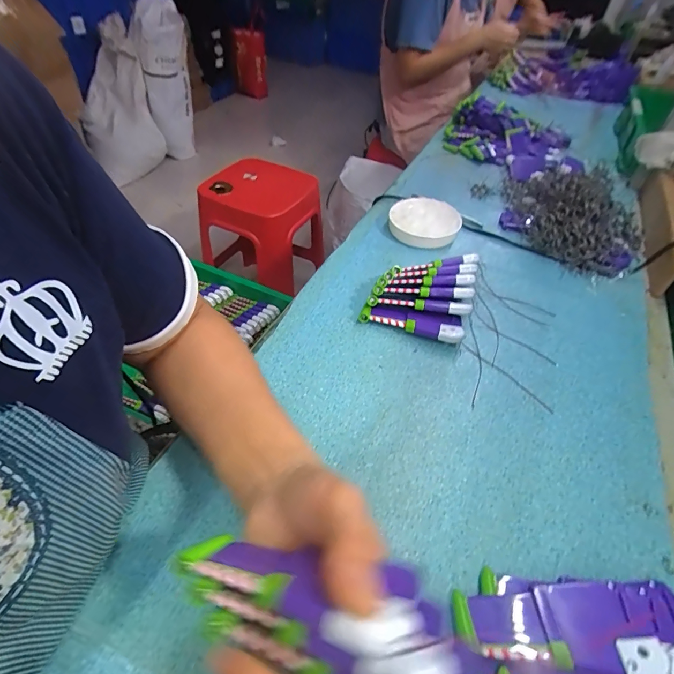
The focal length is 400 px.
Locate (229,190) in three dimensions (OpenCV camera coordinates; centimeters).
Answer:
(-34.1, -46.3, 124.8)

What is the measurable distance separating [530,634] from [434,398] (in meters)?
0.201

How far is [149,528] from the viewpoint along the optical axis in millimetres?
311

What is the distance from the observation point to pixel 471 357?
0.453 m

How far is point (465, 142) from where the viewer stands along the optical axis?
0.866 m

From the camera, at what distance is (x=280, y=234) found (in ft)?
4.009

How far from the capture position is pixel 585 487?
35.2 cm

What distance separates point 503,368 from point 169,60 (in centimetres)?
263.0

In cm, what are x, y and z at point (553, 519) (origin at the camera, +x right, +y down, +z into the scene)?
(18.2, 15.4, 33.3)

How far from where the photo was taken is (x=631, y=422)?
15.93 inches

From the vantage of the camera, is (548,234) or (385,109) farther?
(385,109)

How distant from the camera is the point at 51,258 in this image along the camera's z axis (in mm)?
186

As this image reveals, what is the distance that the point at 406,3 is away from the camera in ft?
4.405

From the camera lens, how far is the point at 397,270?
0.497 m

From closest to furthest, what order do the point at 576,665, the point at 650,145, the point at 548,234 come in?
1. the point at 576,665
2. the point at 548,234
3. the point at 650,145

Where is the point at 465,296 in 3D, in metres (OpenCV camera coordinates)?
(0.153, -0.049, 0.470)

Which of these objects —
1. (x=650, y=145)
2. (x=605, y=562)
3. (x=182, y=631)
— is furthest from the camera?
(x=650, y=145)

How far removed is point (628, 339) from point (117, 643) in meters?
0.592

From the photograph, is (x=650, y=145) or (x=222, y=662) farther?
(x=650, y=145)

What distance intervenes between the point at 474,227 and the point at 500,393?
339mm

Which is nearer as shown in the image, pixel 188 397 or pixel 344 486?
pixel 344 486

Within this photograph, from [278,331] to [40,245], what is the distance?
0.957 ft

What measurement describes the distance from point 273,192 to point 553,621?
50.66 inches
